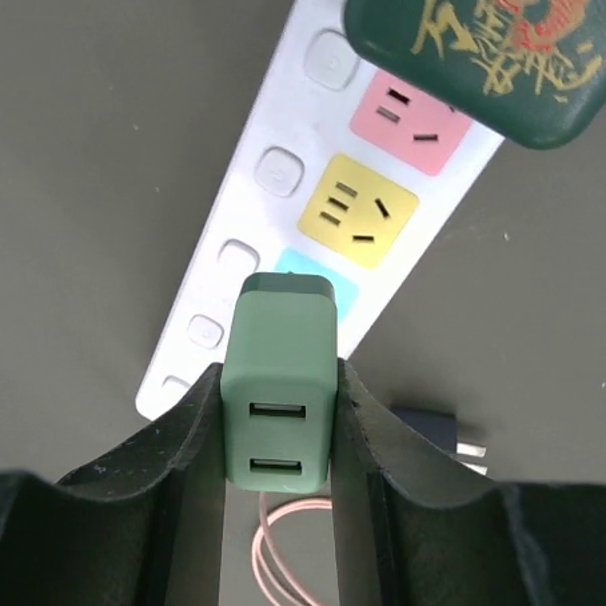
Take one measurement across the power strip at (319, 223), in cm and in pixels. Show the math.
Physical size ≈ 7.7 cm
Endpoints: (222, 184), (416, 262)
Size in pixels = √((416 - 222)² + (262 - 184)²) = 209 px
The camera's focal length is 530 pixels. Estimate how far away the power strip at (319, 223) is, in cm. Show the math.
Depth = focal length · physical size / size in pixels = 530 · 7.7 / 209 = 19.5 cm
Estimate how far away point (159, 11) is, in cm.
19.9
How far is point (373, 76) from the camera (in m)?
0.163
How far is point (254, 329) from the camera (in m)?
0.126
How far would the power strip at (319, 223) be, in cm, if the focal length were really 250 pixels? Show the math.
Depth = focal length · physical size / size in pixels = 250 · 7.7 / 209 = 9.2 cm
